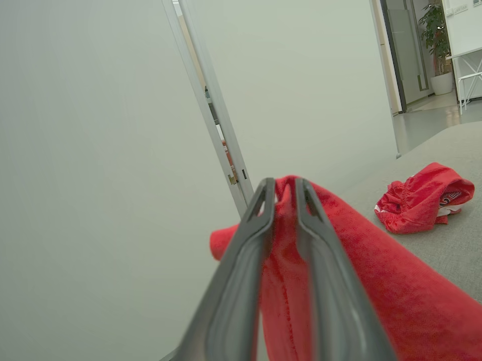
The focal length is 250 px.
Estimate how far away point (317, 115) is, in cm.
103.9
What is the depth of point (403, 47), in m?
4.000
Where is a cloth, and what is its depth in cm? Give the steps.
Location: (416, 203)
Endpoints: (413, 176), (436, 223)
Size in pixels = sqrt((436 - 413)**2 + (223 - 176)**2) = 52 px
Actual size ~ 9.7 cm
Distance from the camera = focal length * actual size / size in pixels = 250 * 9.7 / 52 = 46.6 cm
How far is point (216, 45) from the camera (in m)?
0.789
